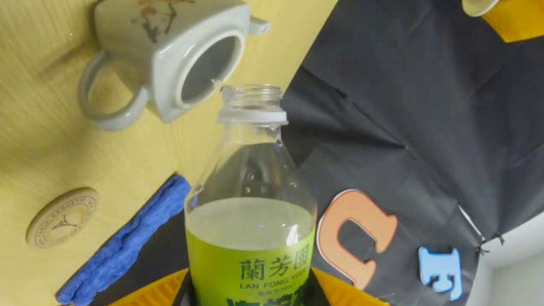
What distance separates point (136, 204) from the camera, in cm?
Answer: 42.9 cm
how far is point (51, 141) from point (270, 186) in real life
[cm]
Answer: 18.1 cm
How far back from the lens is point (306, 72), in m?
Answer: 1.104 m
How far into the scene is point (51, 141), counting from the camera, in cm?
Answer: 16.2 cm
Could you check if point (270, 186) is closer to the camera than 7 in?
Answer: yes
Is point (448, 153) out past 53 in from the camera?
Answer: no
